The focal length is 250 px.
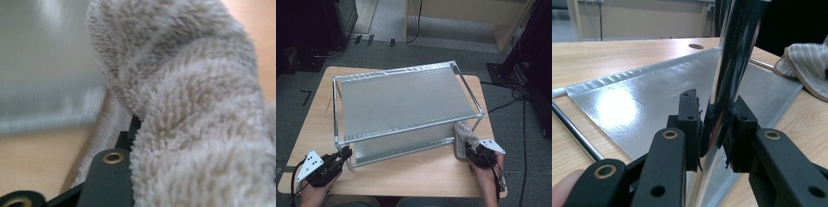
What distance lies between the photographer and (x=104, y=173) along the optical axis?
0.239 feet

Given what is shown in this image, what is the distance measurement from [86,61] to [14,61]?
0.052 m

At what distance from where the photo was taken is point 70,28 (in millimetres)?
210

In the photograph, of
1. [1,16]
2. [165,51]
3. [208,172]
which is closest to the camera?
[208,172]

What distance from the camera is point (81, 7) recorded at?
224 millimetres

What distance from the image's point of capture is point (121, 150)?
3.26 inches

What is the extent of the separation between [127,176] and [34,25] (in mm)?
185

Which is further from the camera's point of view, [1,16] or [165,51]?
[1,16]

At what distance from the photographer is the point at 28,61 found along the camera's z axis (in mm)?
192

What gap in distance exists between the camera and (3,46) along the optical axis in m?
0.202

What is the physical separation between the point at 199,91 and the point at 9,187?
116mm

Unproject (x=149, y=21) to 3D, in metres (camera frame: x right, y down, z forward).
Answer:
(0.004, -0.029, 0.089)

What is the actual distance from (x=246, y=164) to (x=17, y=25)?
213 mm

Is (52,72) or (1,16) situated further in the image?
(1,16)

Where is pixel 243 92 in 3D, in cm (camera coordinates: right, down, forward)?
(3.1, -0.3, 7.1)

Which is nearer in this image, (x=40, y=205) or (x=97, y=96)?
(x=40, y=205)

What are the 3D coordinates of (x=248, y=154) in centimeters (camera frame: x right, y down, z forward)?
(2.8, 1.3, 6.1)

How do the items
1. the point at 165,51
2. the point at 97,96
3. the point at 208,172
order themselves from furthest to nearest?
the point at 97,96 > the point at 165,51 > the point at 208,172

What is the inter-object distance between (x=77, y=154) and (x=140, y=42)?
8.0 cm

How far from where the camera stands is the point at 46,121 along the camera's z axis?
6.32 inches

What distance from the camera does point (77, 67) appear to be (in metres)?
0.185

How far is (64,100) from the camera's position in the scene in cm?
16.9

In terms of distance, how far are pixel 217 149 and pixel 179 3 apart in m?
0.052
